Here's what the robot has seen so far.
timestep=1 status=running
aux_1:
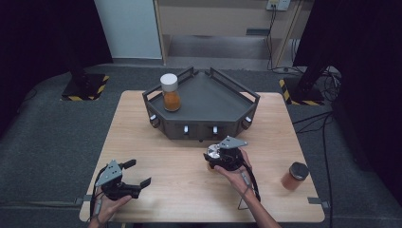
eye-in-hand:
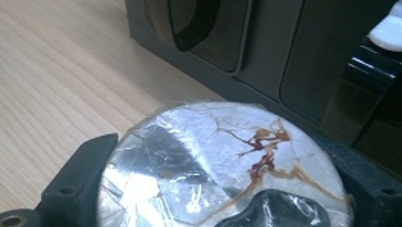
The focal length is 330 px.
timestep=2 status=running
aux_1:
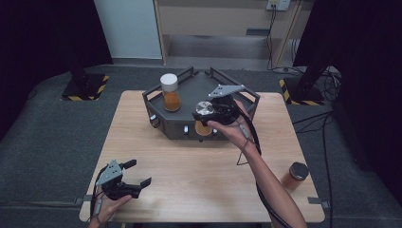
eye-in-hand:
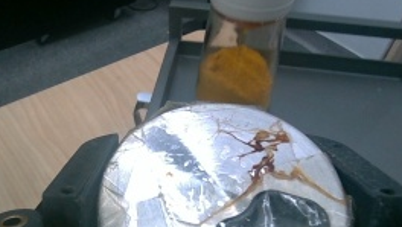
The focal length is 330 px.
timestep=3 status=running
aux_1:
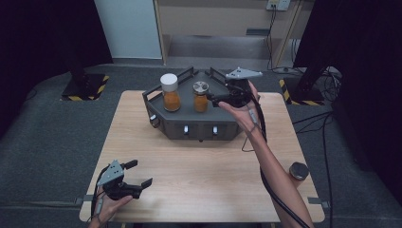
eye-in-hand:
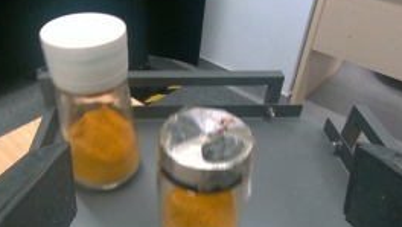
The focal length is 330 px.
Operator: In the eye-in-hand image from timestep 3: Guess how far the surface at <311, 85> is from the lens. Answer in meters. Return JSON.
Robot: {"answer_m": 1.842}
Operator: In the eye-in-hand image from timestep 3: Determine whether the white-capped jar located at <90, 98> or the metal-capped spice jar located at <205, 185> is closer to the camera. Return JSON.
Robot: {"answer": "metal-capped spice jar"}
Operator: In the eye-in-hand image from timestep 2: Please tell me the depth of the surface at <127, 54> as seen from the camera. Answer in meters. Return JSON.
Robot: {"answer_m": 1.678}
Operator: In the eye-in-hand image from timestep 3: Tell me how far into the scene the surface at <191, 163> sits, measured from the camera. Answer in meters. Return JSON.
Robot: {"answer_m": 0.173}
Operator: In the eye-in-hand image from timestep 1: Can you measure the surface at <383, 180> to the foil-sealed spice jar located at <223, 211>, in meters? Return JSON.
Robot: {"answer_m": 0.041}
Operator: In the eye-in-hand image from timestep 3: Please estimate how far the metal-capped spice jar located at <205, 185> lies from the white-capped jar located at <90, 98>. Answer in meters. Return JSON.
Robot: {"answer_m": 0.103}
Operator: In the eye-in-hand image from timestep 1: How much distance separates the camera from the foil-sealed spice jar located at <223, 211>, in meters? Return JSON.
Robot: {"answer_m": 0.059}
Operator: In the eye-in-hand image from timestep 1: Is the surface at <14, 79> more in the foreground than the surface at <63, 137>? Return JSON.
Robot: {"answer": false}
